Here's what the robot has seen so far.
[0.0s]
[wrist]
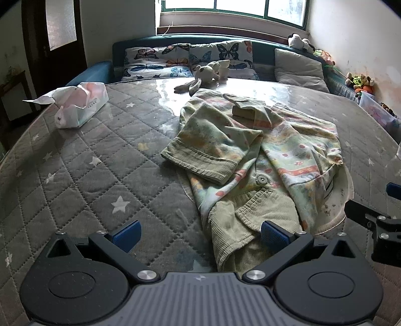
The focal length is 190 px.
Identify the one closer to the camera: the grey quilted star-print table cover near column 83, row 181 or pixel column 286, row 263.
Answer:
Pixel column 286, row 263
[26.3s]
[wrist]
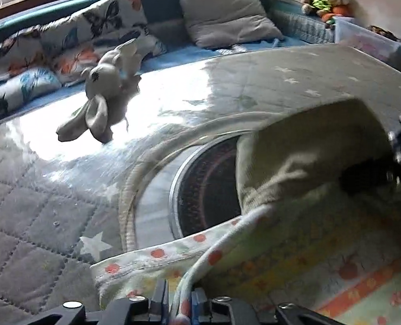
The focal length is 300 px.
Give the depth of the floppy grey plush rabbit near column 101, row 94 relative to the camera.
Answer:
Around 373 mm
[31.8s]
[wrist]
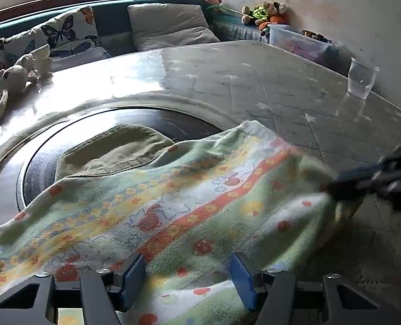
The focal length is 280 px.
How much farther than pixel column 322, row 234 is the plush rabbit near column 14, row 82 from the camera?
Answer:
Around 180 mm
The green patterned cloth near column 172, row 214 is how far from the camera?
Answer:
Around 181 mm
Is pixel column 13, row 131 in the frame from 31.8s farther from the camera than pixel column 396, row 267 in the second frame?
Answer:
Yep
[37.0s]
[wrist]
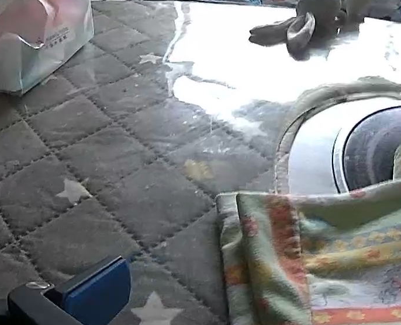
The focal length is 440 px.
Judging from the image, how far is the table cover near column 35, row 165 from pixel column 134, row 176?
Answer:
Around 69 mm
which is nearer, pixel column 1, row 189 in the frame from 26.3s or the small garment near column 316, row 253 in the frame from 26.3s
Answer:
The small garment near column 316, row 253 in the frame from 26.3s
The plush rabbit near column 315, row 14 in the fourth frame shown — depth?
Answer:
Around 468 mm
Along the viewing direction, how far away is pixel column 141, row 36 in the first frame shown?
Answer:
Around 1362 mm
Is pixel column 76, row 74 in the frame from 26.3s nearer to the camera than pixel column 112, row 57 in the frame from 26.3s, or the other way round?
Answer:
Pixel column 112, row 57 in the frame from 26.3s
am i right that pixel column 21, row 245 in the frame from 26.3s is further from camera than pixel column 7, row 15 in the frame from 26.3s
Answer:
Nope
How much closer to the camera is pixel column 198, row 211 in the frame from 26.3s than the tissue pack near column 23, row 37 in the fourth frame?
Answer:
92 mm
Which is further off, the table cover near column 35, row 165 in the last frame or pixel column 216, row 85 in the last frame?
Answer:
Pixel column 216, row 85 in the last frame
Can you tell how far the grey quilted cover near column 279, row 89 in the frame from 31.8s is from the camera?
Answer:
Around 453 mm
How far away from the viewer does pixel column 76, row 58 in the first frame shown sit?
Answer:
Around 1441 mm
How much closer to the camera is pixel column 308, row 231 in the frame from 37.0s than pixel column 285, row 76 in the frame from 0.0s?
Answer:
1276 mm
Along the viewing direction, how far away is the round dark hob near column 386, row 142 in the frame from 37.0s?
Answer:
Around 310 mm
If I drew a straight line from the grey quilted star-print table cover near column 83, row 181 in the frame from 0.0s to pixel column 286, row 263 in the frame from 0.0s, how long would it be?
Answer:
Around 260 mm
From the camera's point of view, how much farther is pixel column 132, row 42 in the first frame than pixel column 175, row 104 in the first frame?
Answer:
Around 927 mm
